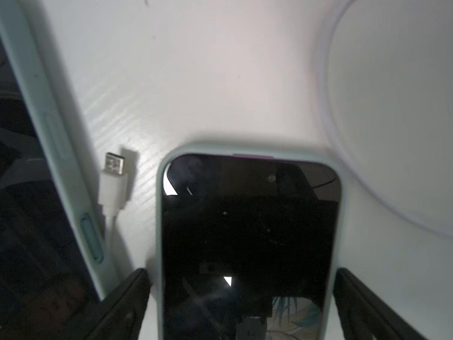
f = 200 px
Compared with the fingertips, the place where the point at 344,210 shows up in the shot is higher.
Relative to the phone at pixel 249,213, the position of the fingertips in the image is lower.
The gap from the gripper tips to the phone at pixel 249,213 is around 0.034 m.
